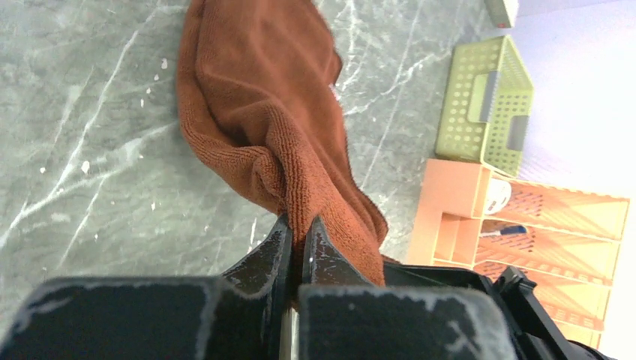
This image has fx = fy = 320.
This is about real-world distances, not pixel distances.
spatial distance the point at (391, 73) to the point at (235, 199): 274 mm
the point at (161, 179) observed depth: 228 mm
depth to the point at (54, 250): 188 mm
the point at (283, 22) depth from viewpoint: 275 mm
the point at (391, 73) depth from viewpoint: 425 mm
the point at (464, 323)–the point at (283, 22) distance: 289 mm
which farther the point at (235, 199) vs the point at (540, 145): The point at (540, 145)
